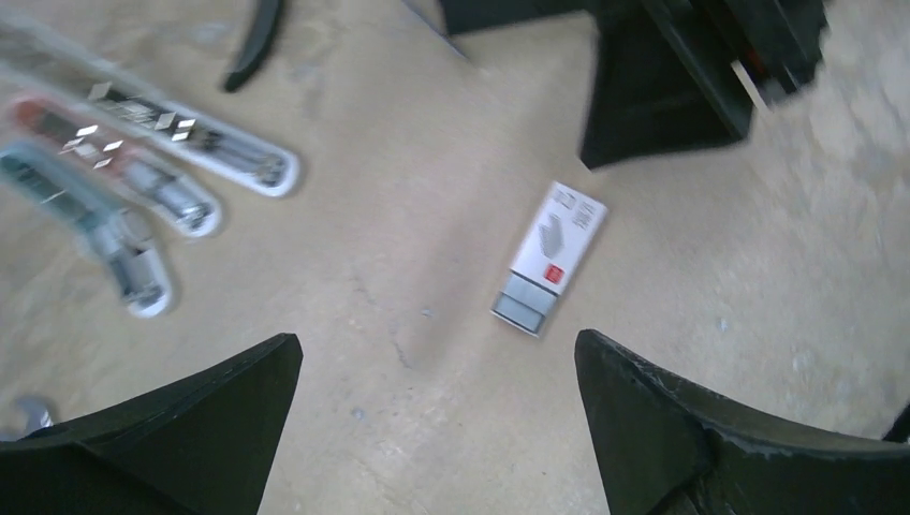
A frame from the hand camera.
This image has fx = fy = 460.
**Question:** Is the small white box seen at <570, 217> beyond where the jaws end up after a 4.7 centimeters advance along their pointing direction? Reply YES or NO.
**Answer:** YES

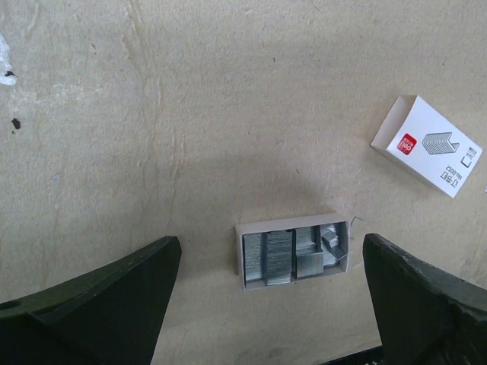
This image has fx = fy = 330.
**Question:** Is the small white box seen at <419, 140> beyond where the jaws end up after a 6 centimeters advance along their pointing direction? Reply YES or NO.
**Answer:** NO

